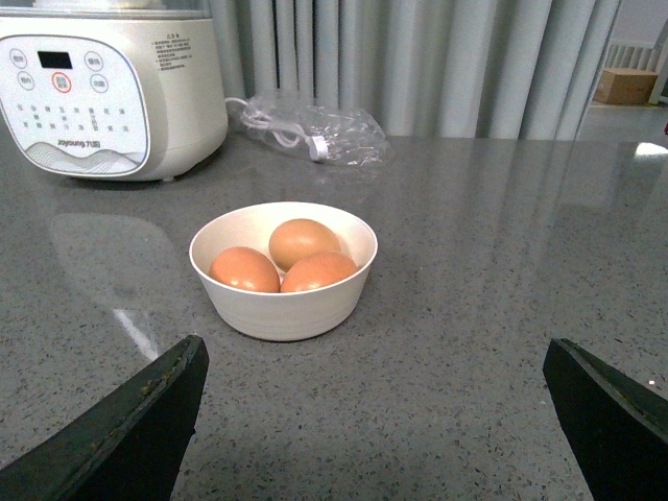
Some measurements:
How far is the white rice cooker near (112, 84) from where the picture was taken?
Approximately 38.1 centimeters
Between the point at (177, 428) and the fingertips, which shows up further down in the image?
The point at (177, 428)
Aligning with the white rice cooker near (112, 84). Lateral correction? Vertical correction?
21.6 centimeters left / 1.6 centimeters up
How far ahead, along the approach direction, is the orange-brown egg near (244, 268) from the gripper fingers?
Approximately 13.5 centimeters
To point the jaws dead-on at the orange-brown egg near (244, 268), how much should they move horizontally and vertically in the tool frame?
6.2 centimeters left / 6.1 centimeters down
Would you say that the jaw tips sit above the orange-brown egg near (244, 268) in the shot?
No
